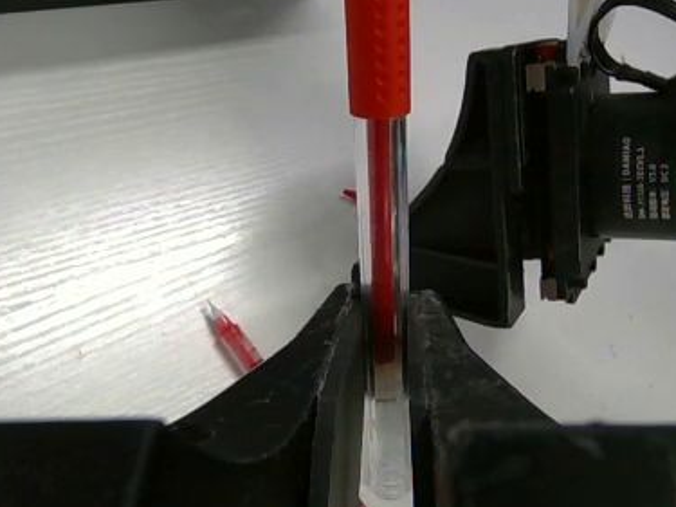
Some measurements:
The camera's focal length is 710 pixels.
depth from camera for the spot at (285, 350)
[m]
The spot at (285, 350) lies at roughly 0.108 m from the camera.
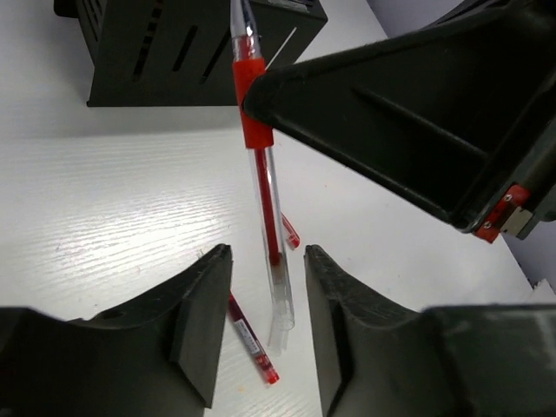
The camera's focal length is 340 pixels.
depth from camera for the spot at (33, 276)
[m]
The spot at (33, 276) lies at roughly 0.218 m from the camera.
